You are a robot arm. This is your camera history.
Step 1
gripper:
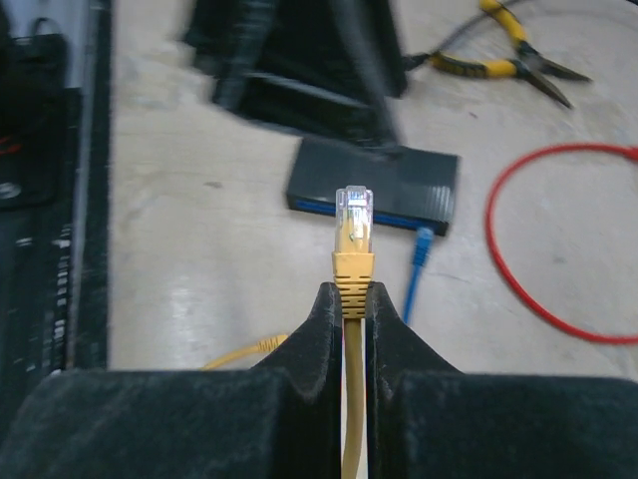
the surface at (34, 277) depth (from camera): 37.5cm
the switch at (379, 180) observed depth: 35.9cm
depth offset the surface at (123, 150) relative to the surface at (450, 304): 8.8cm
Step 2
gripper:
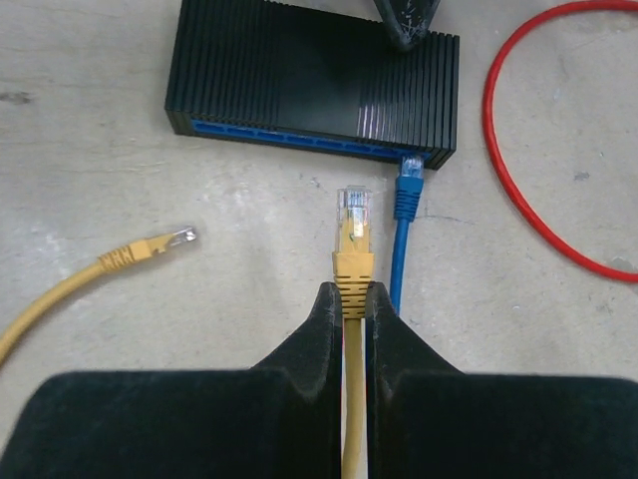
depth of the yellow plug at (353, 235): 14.4cm
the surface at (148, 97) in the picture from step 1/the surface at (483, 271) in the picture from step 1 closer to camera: The surface at (483, 271) in the picture from step 1
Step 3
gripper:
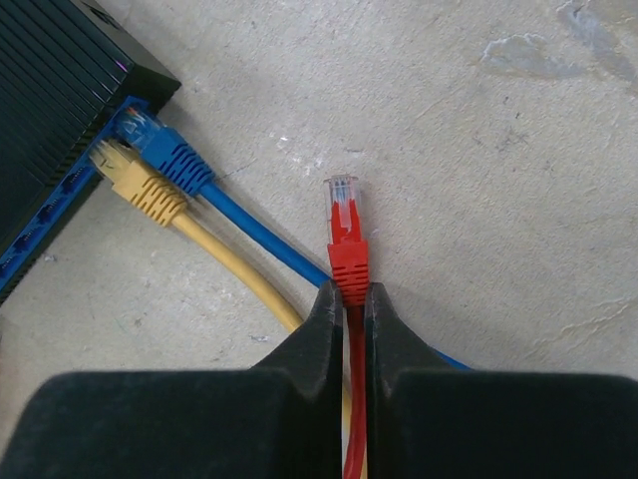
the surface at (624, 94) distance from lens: 13.3cm
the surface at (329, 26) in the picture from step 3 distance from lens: 15.0cm
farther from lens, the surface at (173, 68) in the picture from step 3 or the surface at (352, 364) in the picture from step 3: The surface at (173, 68) in the picture from step 3
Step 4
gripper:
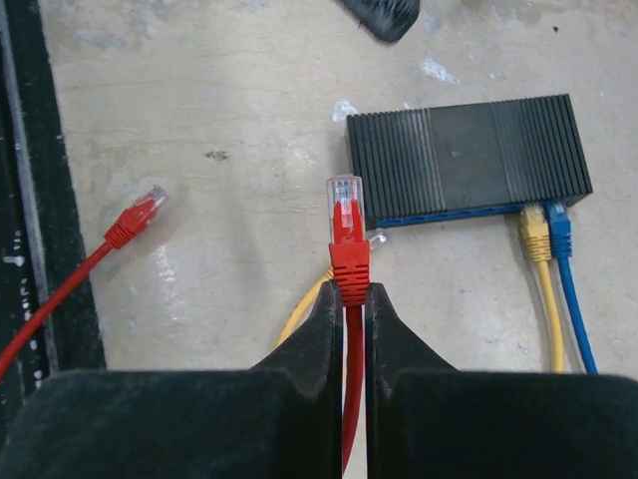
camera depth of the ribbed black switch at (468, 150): 25.0cm
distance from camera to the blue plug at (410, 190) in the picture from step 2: 21.5cm
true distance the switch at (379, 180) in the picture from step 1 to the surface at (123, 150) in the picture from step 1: 24.6cm
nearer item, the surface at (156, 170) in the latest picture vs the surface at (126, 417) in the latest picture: The surface at (126, 417) in the latest picture
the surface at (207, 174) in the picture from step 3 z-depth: 15.4cm
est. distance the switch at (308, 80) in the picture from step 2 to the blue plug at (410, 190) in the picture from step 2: 7.3cm
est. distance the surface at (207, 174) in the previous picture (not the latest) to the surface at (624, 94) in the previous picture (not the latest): 14.2cm
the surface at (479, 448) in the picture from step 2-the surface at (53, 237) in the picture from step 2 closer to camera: The surface at (479, 448) in the picture from step 2
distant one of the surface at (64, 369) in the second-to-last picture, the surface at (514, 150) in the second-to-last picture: The surface at (64, 369) in the second-to-last picture
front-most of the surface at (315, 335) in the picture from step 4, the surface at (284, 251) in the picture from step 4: The surface at (315, 335) in the picture from step 4
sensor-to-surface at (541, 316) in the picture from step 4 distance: 25.2cm
